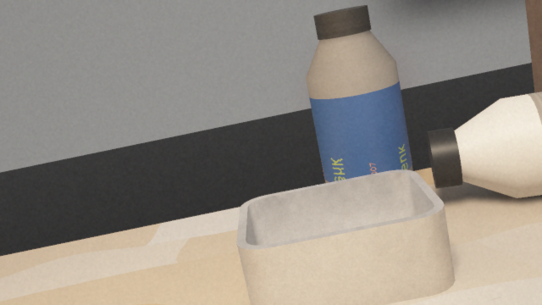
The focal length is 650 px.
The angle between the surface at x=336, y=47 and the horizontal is 59°.
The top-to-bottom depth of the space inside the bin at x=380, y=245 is 2.8 cm.
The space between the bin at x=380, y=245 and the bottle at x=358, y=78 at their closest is 4.1 cm.
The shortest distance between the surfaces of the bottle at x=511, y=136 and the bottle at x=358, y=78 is 1.5 cm.
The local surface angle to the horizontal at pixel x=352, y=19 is 90°.
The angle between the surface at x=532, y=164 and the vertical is 5°.
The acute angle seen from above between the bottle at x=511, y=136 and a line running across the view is 8°.
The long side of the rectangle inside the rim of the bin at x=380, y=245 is 7.6 cm.
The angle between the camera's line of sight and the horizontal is 13°.
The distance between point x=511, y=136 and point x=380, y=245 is 10.2 cm.
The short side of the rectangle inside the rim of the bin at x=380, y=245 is 6.0 cm.
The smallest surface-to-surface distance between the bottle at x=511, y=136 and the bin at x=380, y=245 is 2.2 cm.
